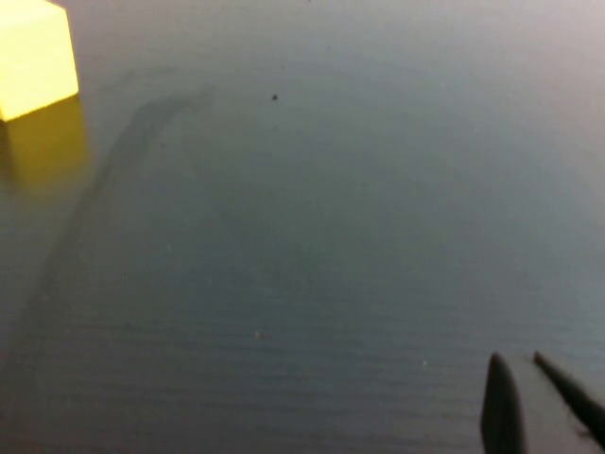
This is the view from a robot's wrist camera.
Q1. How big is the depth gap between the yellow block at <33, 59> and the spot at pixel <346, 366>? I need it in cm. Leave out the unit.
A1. 5.6

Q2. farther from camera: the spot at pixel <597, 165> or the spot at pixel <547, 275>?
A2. spot at pixel <597, 165>

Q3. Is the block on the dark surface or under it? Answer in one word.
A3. On

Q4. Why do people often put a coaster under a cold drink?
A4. It keeps water that forms on the outside of the glass from marking the table.

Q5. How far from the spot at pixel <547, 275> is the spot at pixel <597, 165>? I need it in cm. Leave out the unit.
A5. 7.3

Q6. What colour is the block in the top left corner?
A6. Bright yellow

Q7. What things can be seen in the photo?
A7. A block sits on a smooth, slightly shiny surface, with part of the gripper showing in a corner.

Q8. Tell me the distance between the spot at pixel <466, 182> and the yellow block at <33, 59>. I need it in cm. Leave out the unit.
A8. 15.3

